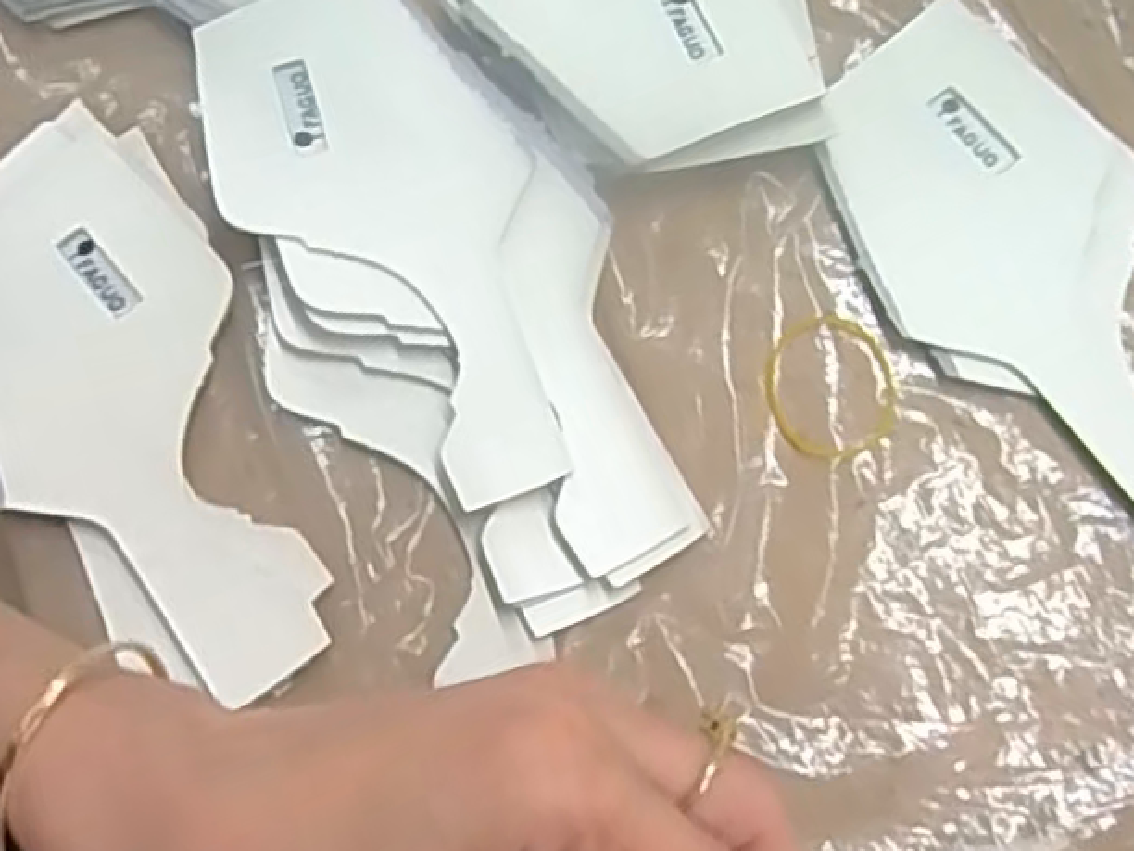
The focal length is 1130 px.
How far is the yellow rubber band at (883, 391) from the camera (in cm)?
35.9
